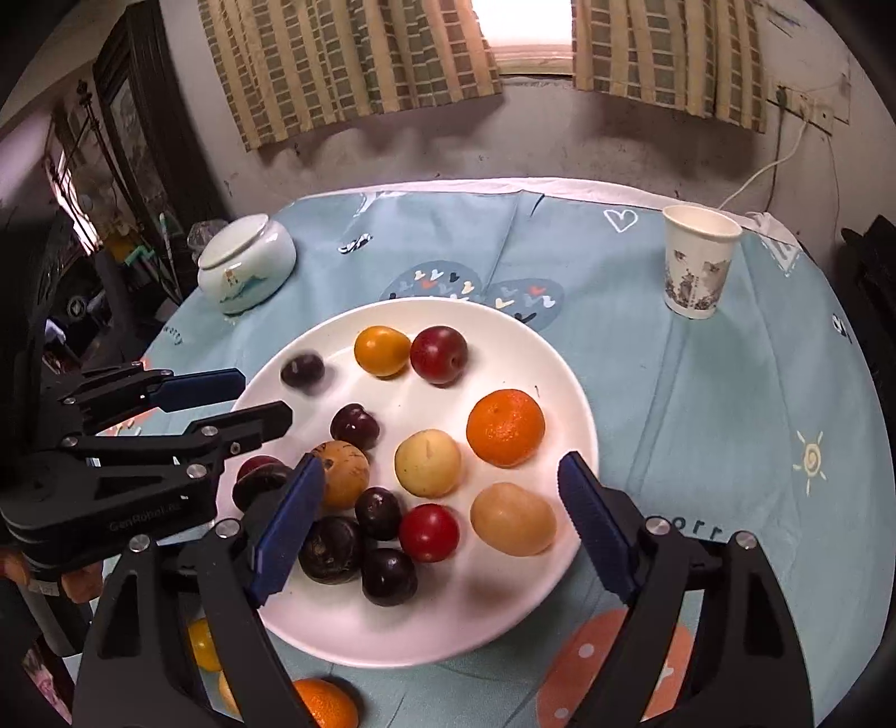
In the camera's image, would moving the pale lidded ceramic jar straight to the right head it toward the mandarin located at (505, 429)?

Yes

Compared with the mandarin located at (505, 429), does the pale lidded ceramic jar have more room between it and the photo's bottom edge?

Yes

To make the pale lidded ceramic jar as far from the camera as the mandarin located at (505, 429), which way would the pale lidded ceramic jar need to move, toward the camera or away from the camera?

Toward the camera

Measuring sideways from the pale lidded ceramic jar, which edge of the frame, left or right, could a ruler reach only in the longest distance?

Right

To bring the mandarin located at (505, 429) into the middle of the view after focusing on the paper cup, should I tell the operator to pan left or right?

Left

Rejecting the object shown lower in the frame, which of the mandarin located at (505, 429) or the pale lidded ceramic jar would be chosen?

The pale lidded ceramic jar

